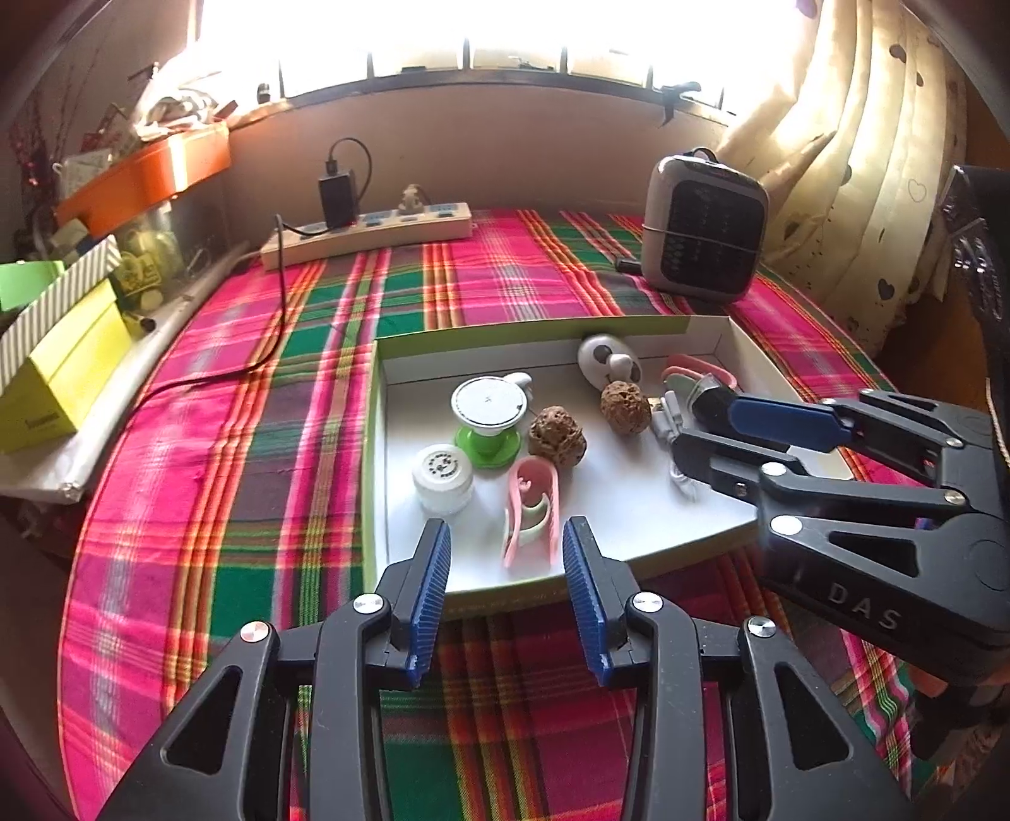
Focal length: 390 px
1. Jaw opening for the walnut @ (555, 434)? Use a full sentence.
The span of the walnut @ (555, 434) from edge to edge is 2.7 centimetres.
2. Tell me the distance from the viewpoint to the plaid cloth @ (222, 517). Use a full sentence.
The camera depth at the plaid cloth @ (222, 517) is 16.4 centimetres.
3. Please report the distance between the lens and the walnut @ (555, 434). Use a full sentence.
Looking through the camera, the walnut @ (555, 434) is about 17.2 centimetres away.
